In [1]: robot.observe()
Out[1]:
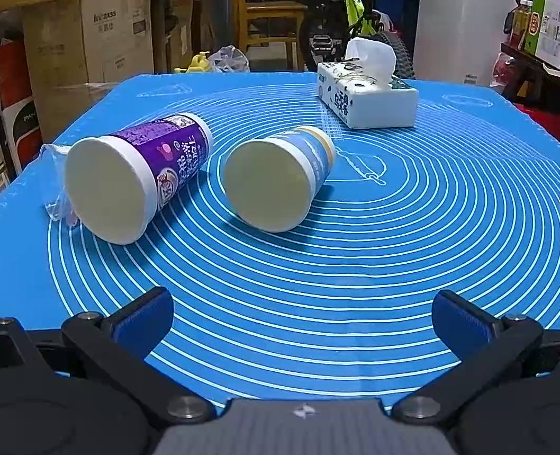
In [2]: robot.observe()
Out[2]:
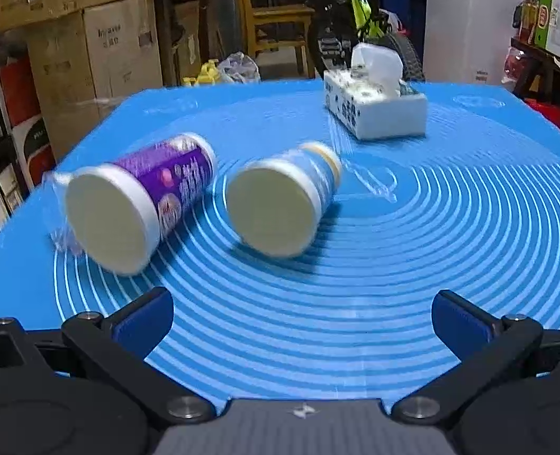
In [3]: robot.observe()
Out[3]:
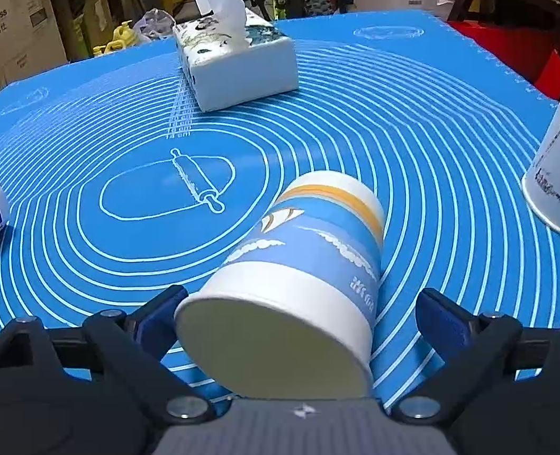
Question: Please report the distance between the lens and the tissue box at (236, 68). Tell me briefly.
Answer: Approximately 11.6 inches.

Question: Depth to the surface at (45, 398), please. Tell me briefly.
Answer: Close to 2.2 inches.

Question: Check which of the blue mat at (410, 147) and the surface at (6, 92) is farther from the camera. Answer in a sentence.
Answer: The farther one is the surface at (6, 92).

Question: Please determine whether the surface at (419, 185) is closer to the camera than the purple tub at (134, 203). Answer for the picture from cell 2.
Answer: no

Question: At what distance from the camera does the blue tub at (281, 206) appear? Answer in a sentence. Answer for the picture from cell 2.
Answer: It's roughly 10.1 inches from the lens.

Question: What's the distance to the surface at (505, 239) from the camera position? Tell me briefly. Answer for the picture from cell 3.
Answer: Close to 7.4 inches.

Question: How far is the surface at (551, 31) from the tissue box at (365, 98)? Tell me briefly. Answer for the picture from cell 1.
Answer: 35.0 inches or so.

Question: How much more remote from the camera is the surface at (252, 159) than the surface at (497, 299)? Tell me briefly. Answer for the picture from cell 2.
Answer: Approximately 7.0 inches.

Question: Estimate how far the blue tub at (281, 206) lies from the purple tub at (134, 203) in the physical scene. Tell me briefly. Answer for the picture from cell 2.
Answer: Just about 3.7 inches.

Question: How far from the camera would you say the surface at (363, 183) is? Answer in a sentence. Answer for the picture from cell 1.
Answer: That's 13.4 inches.

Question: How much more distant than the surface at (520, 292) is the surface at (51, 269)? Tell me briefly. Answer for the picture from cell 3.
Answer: Just about 1.8 inches.

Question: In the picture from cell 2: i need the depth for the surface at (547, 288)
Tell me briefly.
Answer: Approximately 8.9 inches.

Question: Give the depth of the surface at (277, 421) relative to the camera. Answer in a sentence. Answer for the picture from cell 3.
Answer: I'd estimate 2.3 inches.

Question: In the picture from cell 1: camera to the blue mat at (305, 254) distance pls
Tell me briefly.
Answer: Roughly 10.5 inches from the viewpoint.

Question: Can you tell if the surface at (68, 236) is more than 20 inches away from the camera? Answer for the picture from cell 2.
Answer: no

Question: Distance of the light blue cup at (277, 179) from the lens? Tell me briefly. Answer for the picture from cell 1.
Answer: Maybe 10.3 inches.

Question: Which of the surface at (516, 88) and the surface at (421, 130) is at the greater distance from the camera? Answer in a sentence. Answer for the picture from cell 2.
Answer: The surface at (516, 88) is deeper.

